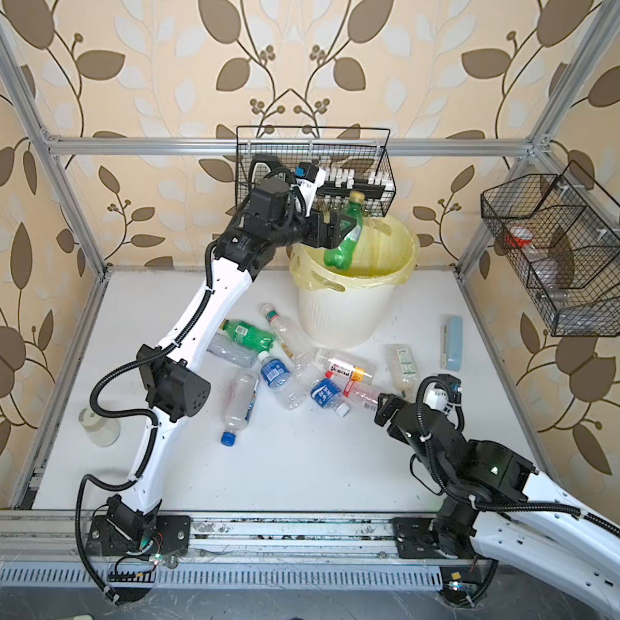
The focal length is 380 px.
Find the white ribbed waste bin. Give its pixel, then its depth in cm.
(346, 314), 91.6 cm
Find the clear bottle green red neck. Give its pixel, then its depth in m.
(287, 335), 1.026 m
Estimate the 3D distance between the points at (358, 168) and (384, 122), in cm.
11.6
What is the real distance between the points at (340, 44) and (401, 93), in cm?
17.6
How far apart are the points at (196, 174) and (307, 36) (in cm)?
40.2
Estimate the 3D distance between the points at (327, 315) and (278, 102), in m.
0.507
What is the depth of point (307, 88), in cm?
84.3
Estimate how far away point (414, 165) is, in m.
0.989
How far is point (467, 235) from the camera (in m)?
1.157
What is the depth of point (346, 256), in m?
0.822
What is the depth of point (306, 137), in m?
0.922
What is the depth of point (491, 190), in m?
0.852
